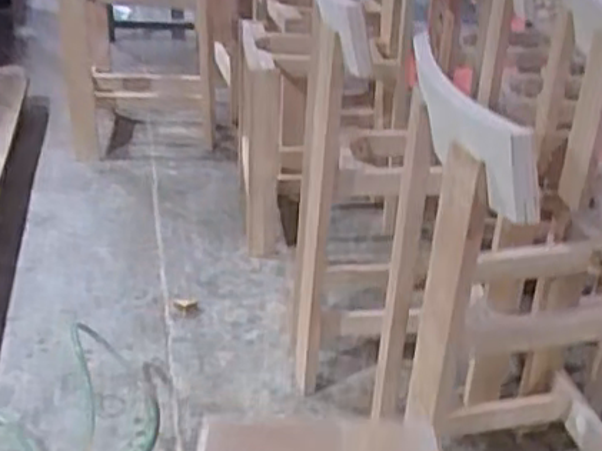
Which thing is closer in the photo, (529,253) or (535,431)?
(529,253)

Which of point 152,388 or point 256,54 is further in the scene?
point 256,54

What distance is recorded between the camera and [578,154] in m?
1.886

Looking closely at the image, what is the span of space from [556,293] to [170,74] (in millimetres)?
1782

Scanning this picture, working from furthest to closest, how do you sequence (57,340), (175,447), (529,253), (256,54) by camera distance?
(256,54) > (57,340) > (175,447) > (529,253)

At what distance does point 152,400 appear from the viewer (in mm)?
1869

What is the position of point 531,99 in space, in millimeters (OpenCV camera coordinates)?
(656, -361, 2303)

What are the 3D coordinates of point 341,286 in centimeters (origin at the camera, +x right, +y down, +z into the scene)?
(10.7, 15.9, 217.1)

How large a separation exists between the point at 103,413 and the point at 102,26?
148.2cm

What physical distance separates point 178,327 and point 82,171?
0.804 m

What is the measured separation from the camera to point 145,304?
84.59 inches

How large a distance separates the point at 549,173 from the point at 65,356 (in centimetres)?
122.8

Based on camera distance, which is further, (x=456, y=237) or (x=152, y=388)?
(x=152, y=388)

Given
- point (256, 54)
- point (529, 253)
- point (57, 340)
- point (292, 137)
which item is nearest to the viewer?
point (529, 253)

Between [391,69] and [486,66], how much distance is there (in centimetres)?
28.6

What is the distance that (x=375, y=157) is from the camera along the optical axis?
1.912 meters

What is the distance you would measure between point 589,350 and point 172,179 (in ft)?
4.762

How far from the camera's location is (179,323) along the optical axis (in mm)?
2095

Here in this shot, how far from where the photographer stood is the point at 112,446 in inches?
70.72

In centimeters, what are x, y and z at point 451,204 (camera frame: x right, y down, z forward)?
(22.4, -3.1, 121.5)

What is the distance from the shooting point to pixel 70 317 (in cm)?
205.1

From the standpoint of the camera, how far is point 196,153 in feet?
9.205

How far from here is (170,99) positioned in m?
2.920
